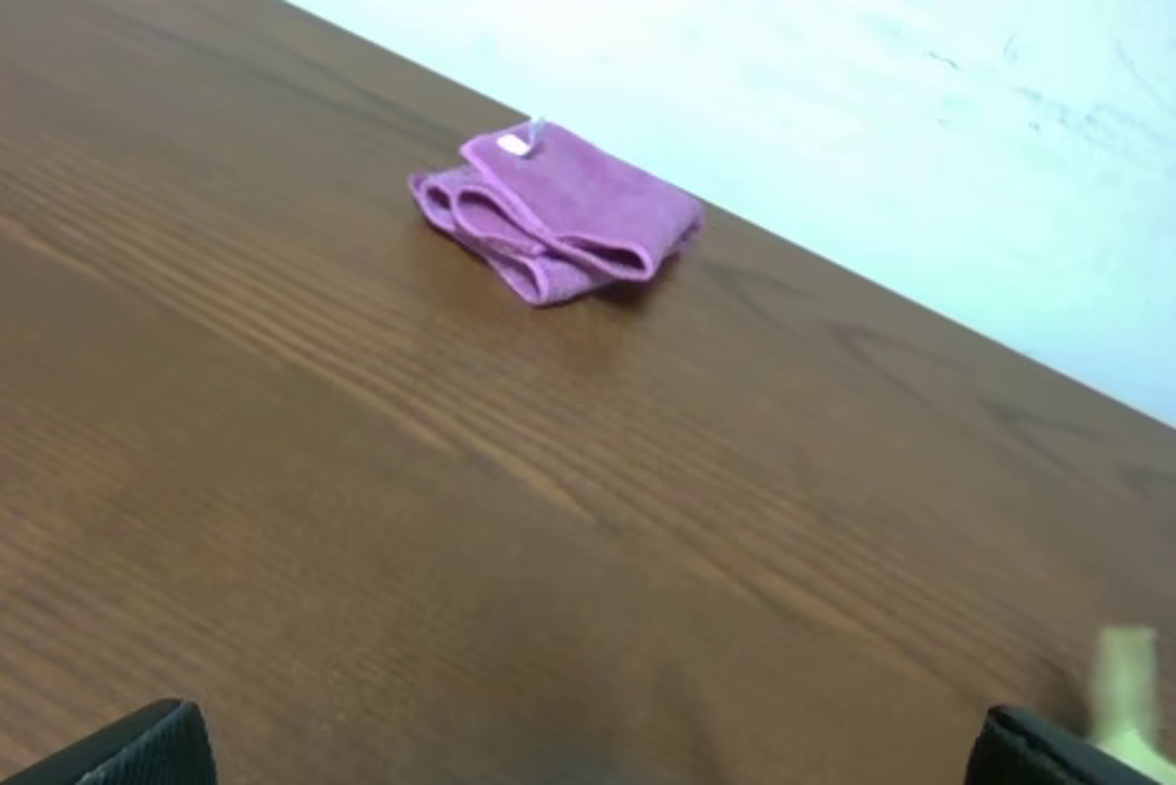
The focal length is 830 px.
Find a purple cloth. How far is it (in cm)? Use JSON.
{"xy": [572, 222], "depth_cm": 42.8}
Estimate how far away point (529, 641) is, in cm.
28.0
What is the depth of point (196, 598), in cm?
25.1
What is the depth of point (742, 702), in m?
0.29
